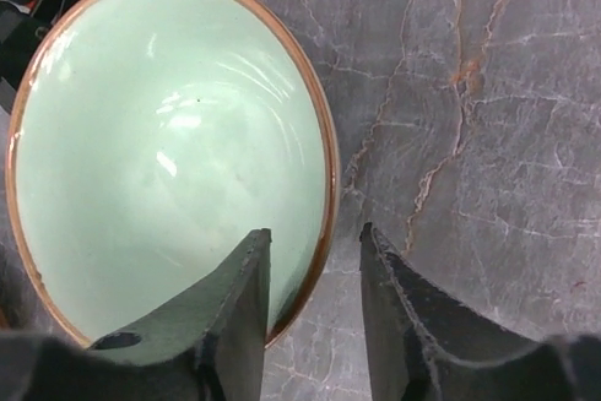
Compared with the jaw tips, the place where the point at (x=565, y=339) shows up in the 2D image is lower.
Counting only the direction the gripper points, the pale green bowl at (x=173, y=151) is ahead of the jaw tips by 1.8 inches.
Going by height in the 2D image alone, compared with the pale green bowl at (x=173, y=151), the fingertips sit lower.
